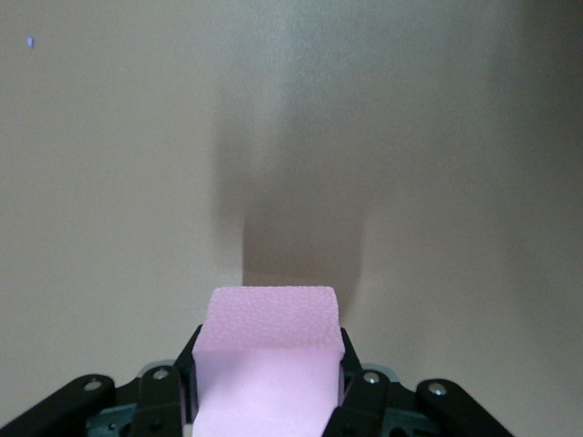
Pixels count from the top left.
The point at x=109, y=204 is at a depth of 8.7 inches.
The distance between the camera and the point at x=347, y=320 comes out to 8.8 inches.
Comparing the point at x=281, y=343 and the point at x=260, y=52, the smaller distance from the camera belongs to the point at x=281, y=343.
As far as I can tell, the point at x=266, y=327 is 5.3 inches from the camera.
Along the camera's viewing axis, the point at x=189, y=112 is 8.3 inches out.
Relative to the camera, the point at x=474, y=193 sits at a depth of 8.3 inches.
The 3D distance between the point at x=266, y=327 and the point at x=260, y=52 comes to 6.2 inches.
